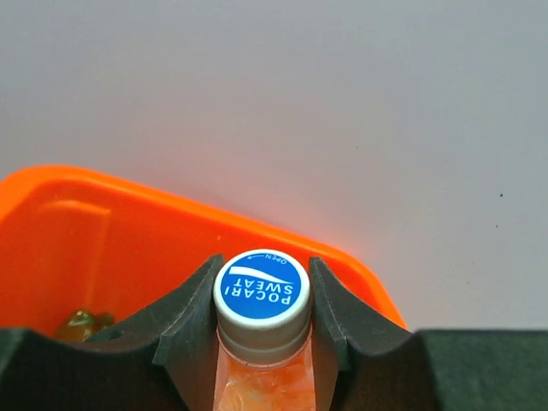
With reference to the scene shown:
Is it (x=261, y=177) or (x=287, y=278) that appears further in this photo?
(x=261, y=177)

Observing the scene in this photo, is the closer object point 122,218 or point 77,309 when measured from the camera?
point 122,218

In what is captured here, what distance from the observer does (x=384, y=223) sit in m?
0.334

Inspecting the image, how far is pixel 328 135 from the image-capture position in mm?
306

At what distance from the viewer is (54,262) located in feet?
0.930

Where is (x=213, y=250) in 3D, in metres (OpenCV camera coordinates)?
(-0.051, 0.038, 0.320)

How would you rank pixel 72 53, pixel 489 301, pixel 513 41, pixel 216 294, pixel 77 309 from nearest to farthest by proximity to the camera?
pixel 216 294 < pixel 513 41 < pixel 72 53 < pixel 77 309 < pixel 489 301

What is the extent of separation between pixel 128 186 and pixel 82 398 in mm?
261

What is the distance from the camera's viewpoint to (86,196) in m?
0.282

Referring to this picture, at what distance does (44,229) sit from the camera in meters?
0.266

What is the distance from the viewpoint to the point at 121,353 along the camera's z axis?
0.176 ft

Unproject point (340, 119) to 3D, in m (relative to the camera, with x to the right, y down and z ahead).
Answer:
(0.053, -0.068, 0.300)

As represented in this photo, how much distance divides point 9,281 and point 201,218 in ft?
0.439

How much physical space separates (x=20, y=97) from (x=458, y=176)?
14.43 inches

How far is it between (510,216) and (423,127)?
0.115 m

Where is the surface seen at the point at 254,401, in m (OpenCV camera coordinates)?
(-0.007, 0.073, 0.137)

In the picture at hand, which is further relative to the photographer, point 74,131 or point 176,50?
point 74,131

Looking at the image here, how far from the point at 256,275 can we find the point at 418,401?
0.084 metres

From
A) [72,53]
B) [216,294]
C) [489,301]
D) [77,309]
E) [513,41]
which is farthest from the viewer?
[489,301]

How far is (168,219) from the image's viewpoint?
301 millimetres

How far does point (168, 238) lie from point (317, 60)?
18.1 centimetres

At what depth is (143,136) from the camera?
31.9cm

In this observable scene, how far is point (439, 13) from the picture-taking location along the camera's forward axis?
0.263m
